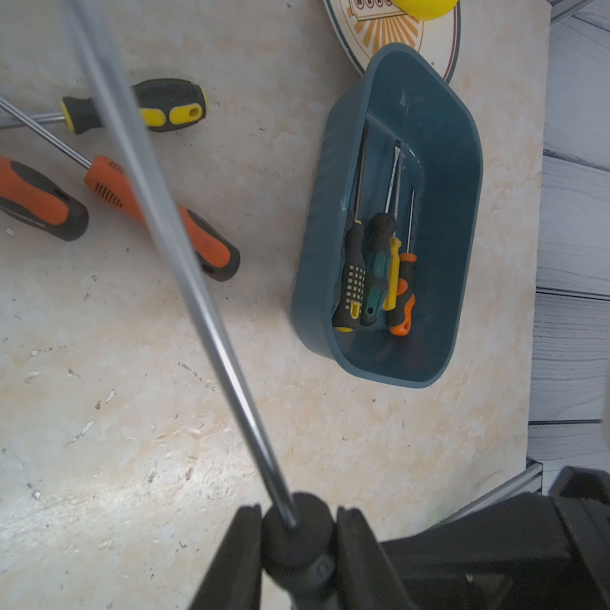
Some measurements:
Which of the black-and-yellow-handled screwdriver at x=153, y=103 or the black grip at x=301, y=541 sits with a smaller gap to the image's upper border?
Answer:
the black-and-yellow-handled screwdriver
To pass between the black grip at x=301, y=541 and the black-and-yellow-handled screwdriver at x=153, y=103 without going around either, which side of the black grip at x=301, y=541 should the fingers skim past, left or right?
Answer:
left
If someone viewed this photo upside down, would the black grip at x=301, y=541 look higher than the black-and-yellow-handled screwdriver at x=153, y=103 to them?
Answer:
yes
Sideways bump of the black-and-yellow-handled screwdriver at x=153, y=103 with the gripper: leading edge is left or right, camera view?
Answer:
left
